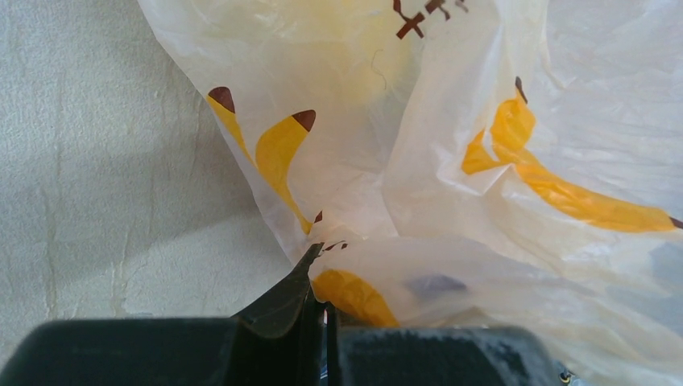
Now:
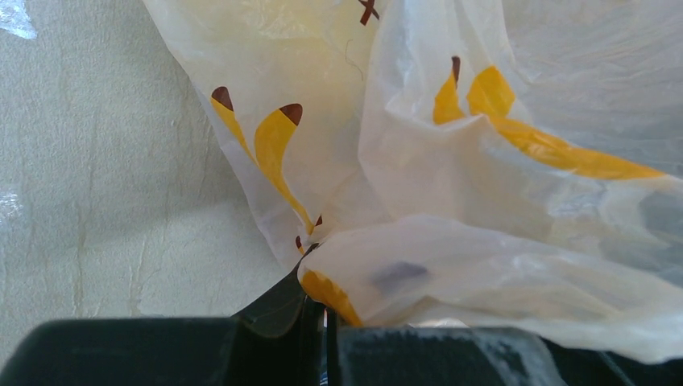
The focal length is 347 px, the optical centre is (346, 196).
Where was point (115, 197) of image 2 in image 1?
[90, 182]
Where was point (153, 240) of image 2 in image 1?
[137, 232]
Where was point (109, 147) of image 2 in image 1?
[80, 123]
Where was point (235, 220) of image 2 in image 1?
[231, 207]
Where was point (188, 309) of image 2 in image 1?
[179, 306]
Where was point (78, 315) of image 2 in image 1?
[52, 318]
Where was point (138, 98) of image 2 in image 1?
[112, 63]
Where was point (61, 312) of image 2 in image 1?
[31, 316]
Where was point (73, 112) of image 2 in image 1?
[30, 79]
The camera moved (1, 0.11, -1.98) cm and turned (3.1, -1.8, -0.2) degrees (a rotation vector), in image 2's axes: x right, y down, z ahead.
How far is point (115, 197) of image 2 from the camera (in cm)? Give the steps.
Same point in image 1: (90, 182)
Lens distortion: small
With the camera's turn undone = (90, 182) rotated by (-3.1, 1.8, 0.2) degrees = (107, 200)
Shift in x = 107 - 115 = -8 px, too small to triangulate
Depth ~ 15.1 cm
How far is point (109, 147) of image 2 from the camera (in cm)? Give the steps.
Same point in image 1: (80, 123)
Lens distortion: small
With the camera's turn undone = (80, 123) rotated by (-3.1, 1.8, 0.2) degrees = (100, 143)
Shift in x = 100 - 109 = -9 px, too small to triangulate
Depth ~ 14.3 cm
